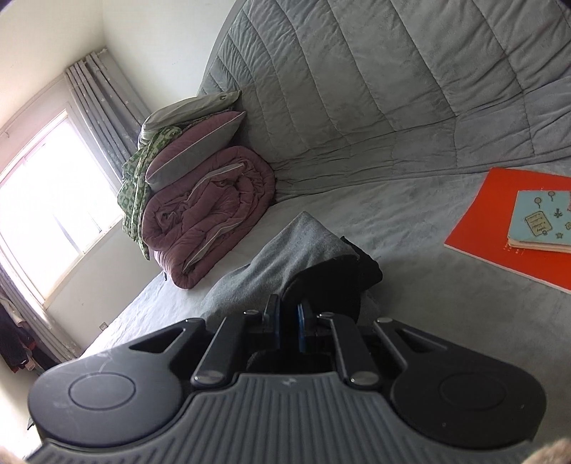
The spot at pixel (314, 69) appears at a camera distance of 53 cm.
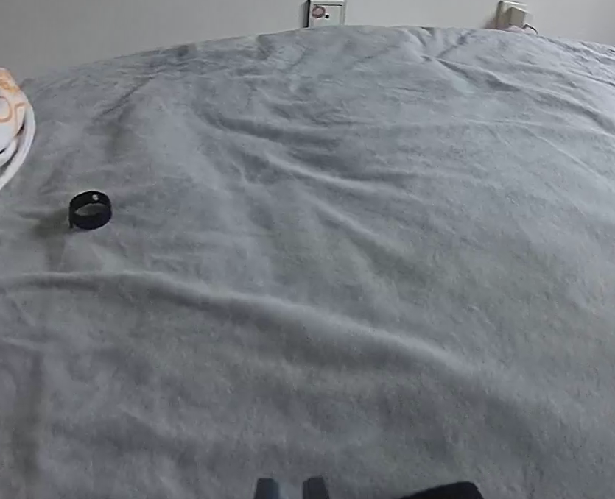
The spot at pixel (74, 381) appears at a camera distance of 25 cm.
